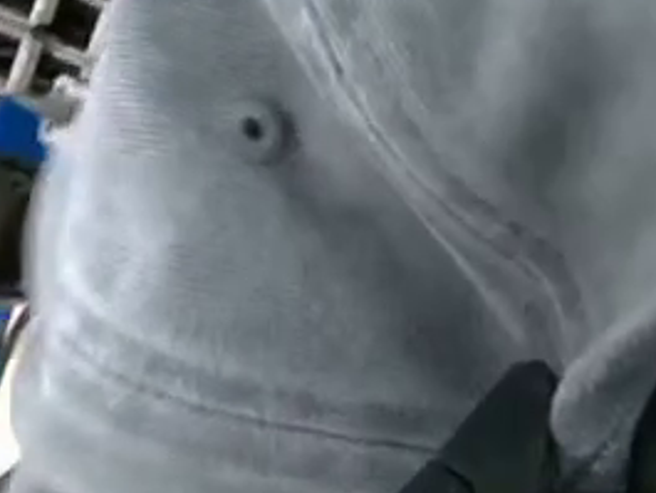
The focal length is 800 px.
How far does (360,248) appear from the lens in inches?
4.70

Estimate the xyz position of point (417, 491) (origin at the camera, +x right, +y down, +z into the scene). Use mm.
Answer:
(8, 21, 67)

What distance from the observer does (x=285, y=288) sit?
12.2 centimetres

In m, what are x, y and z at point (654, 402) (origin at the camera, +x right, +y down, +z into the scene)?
(0.035, 0.017, 0.081)

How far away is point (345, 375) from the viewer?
11.9 centimetres

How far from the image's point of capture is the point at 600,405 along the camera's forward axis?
0.274 feet

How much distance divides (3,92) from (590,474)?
227.3 centimetres

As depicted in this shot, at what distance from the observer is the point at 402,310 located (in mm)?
118

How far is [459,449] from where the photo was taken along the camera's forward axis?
7.5 cm

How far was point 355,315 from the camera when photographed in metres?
0.119

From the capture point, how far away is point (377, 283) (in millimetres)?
119

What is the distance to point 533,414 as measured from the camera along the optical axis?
3.24 inches

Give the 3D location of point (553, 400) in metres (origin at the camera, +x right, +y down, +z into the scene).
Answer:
(0.025, 0.017, 0.087)

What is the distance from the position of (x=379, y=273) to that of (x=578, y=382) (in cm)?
4.0
